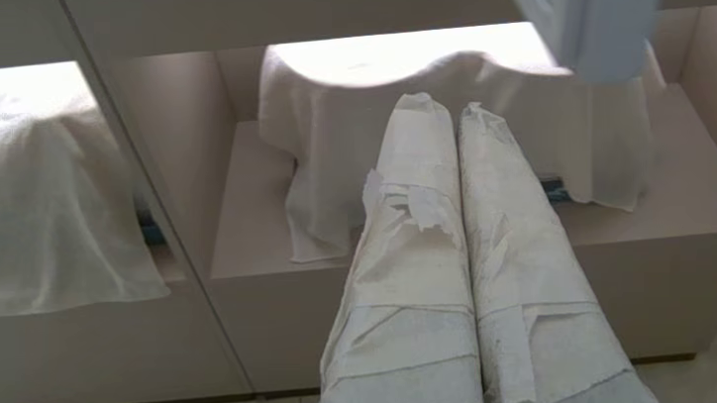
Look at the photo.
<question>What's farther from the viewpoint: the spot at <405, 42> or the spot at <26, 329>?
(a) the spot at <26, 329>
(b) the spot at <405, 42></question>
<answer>a</answer>
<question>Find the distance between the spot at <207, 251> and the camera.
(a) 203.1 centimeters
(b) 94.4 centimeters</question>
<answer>b</answer>
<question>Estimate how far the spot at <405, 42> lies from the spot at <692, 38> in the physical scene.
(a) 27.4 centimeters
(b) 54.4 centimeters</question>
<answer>b</answer>
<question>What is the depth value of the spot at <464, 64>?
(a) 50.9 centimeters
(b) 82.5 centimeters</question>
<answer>b</answer>
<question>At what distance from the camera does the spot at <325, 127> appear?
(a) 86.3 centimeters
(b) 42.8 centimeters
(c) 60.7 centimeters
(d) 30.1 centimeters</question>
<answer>a</answer>
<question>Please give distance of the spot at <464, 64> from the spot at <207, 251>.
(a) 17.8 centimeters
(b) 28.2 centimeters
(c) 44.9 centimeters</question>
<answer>c</answer>
